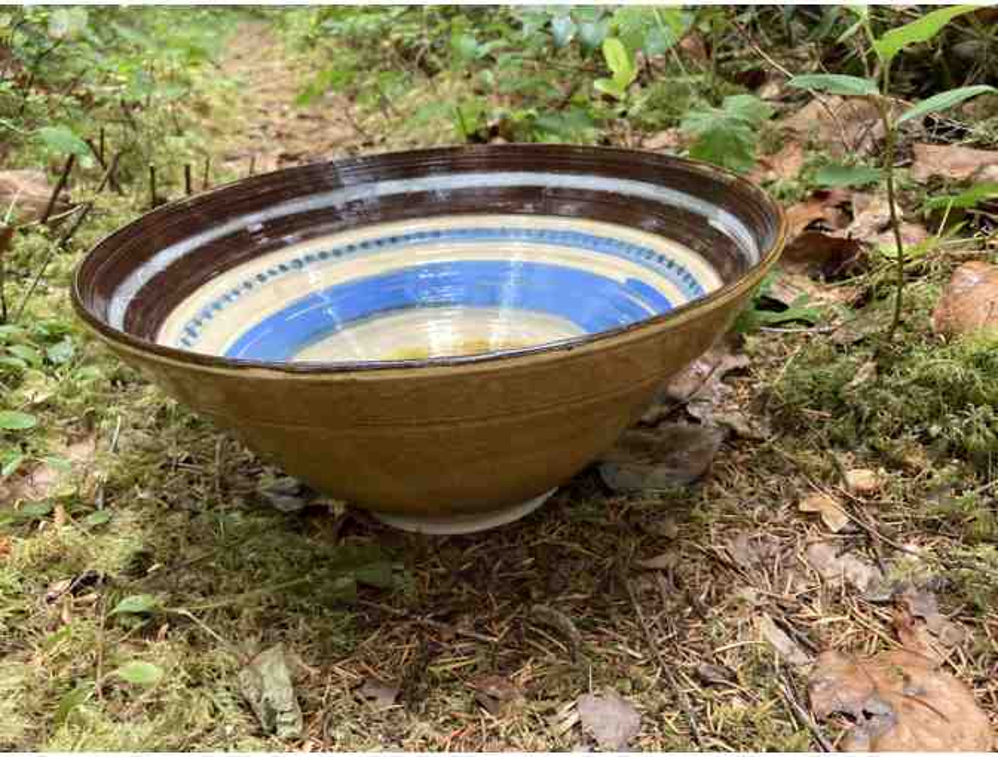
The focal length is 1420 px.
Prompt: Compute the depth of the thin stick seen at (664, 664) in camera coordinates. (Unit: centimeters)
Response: Its depth is about 51.6 cm.

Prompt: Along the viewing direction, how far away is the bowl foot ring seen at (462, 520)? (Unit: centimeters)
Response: Roughly 57.1 cm from the viewpoint.

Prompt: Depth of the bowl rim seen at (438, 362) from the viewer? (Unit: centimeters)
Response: Estimated at 44.5 cm.

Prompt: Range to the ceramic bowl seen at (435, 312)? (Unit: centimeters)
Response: About 64.3 cm.

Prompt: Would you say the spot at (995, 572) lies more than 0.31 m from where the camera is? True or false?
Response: True

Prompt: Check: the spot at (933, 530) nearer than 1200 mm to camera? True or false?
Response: True

